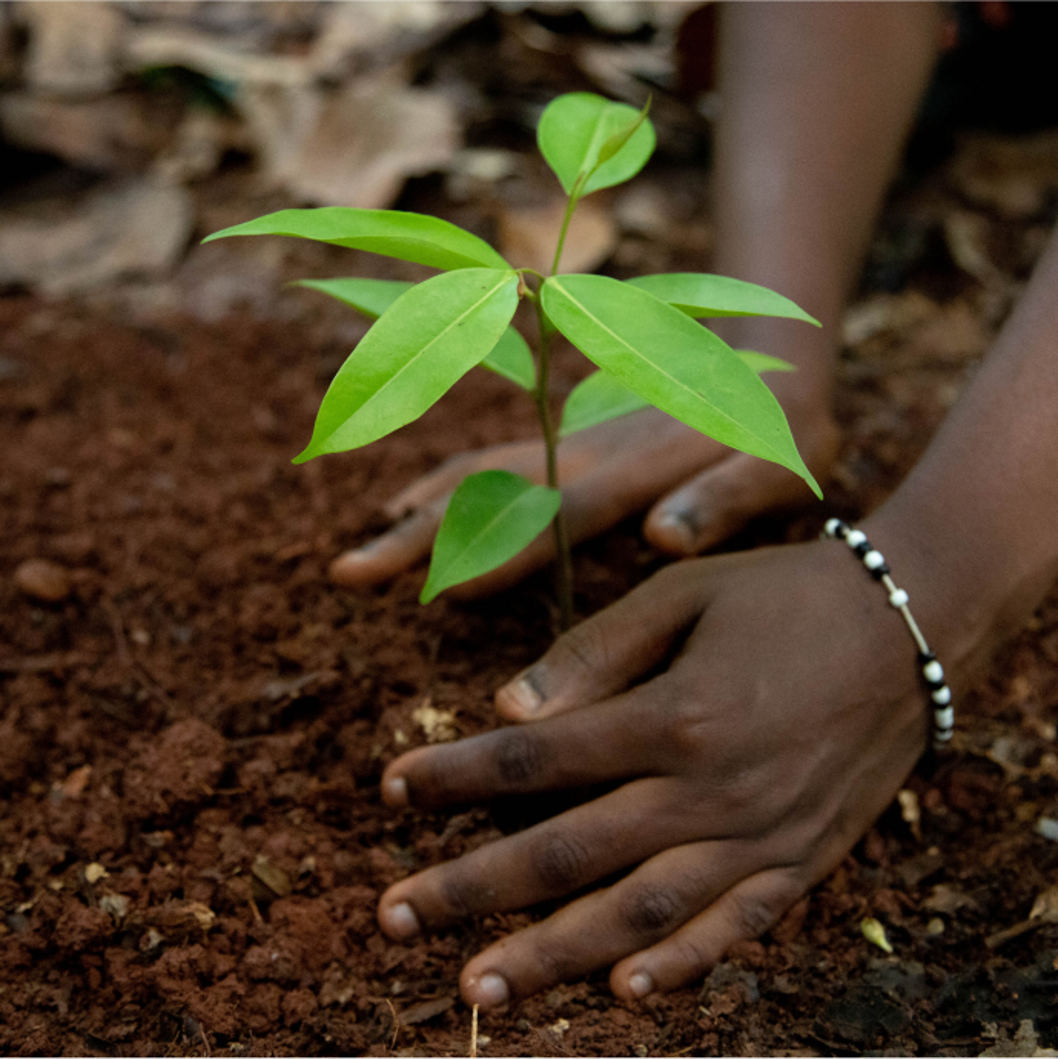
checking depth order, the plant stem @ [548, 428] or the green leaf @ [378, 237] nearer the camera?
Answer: the green leaf
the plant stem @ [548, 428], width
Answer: 4 mm
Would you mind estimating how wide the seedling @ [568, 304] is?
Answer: 164 mm
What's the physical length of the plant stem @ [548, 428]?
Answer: 153 mm
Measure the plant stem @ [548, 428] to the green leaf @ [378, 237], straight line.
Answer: 95 mm
